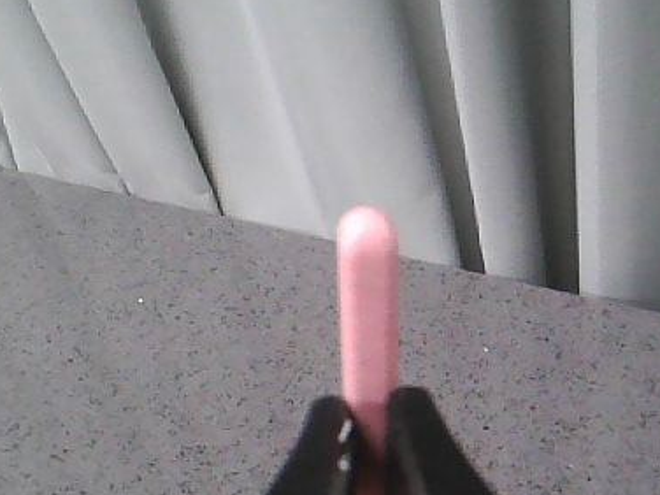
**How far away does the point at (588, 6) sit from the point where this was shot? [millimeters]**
407 mm.

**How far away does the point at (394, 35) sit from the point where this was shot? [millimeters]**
480 mm.

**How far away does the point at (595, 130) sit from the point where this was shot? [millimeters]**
445 mm.

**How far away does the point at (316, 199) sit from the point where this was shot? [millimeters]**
579 mm.

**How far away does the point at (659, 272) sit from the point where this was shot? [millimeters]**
501 mm.

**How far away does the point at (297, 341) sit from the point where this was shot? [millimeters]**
516 mm.

